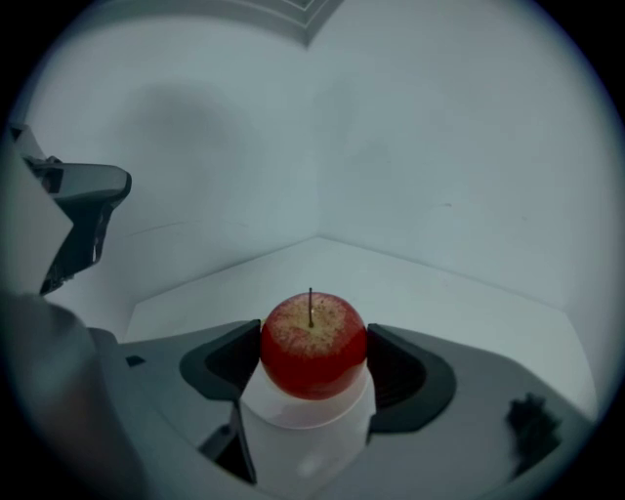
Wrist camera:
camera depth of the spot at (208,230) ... 33.8 cm
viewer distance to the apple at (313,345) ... 6.1 cm
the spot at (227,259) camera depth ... 38.9 cm
